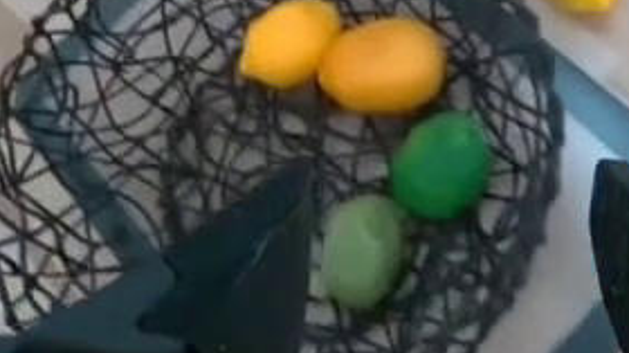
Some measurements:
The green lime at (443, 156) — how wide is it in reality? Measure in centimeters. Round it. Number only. 5
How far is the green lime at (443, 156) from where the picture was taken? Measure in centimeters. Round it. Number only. 40
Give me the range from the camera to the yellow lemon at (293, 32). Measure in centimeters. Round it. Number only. 45
